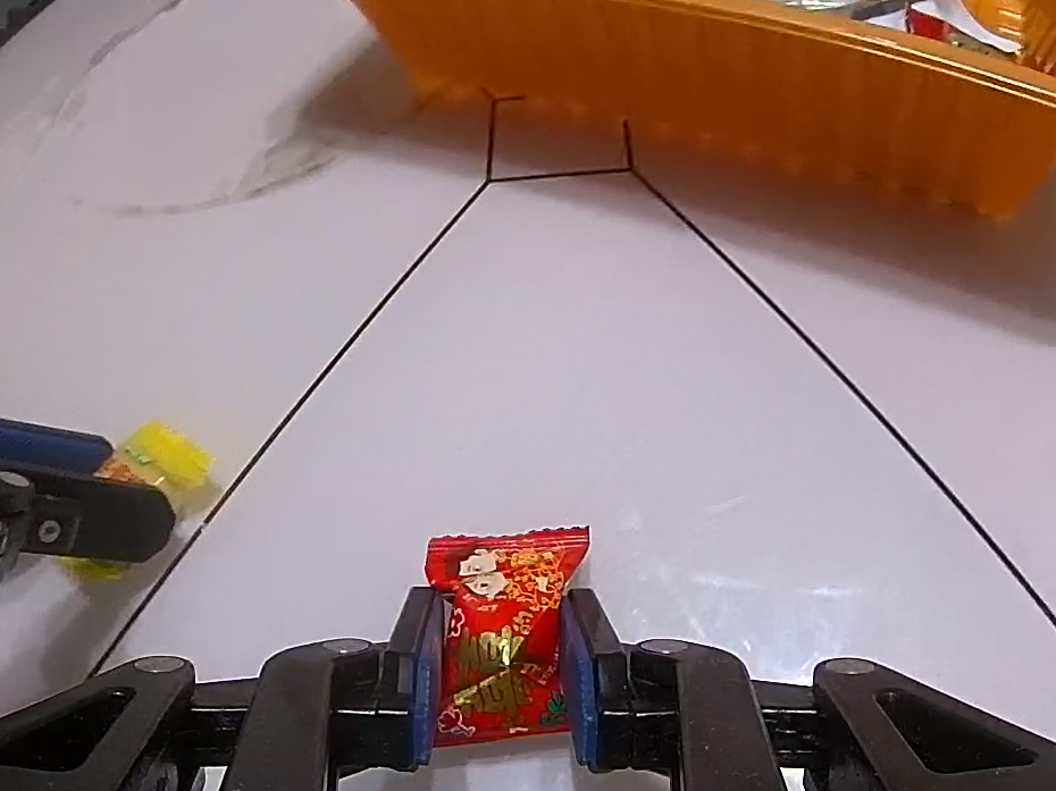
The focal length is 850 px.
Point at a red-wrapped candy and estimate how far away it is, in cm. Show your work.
Pixel: (505, 586)
Opposite edges: (506, 536), (518, 734)
Apparent size = √((518 − 506)² + (734 − 536)²) = 198 px
Physical size ≈ 3.6 cm
Distance = focal length × physical size / apparent size = 850 × 3.6 / 198 = 15.5 cm
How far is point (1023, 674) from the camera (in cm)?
15.2
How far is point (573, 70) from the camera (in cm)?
25.5
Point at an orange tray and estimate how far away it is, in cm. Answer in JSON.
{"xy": [707, 68], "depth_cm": 22.4}
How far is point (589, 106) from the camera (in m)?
0.270
